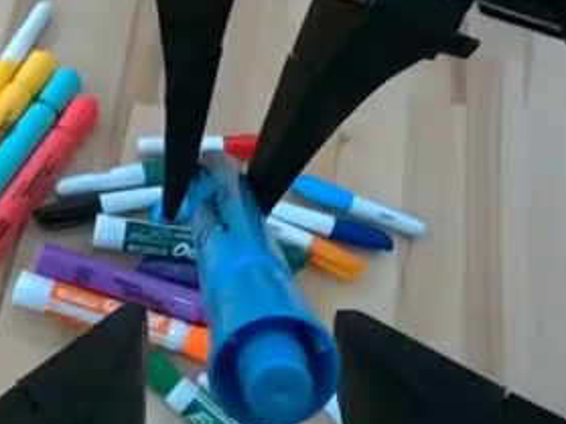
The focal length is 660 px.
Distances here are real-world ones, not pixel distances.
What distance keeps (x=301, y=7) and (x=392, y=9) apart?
32.0 cm

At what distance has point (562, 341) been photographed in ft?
1.420

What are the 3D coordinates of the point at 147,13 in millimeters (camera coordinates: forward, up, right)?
(418, 129, -89)

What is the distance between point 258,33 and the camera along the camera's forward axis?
0.441 meters

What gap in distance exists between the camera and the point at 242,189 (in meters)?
0.163

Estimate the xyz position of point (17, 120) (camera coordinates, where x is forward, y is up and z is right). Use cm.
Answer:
(35.3, 5.2, -15.0)

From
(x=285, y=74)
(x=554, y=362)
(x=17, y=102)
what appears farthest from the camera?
(x=554, y=362)

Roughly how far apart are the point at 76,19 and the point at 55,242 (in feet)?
0.485

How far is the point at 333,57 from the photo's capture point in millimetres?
162

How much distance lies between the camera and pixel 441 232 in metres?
0.432

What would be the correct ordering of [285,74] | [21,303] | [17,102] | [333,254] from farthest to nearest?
[333,254], [17,102], [21,303], [285,74]

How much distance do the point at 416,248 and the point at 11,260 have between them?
243 millimetres

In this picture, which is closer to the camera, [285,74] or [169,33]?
[169,33]

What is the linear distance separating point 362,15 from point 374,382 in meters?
0.093

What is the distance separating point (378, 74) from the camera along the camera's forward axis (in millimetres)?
165

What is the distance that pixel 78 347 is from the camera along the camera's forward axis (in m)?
0.085

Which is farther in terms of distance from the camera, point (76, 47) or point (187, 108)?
point (76, 47)

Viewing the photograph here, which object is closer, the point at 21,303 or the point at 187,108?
the point at 187,108

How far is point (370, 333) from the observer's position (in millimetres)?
98

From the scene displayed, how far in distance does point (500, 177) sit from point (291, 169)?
1.035 ft

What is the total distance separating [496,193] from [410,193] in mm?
62

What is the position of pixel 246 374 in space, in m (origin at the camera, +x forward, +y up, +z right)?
(0.086, -0.021, -0.005)

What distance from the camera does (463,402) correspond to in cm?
7.6
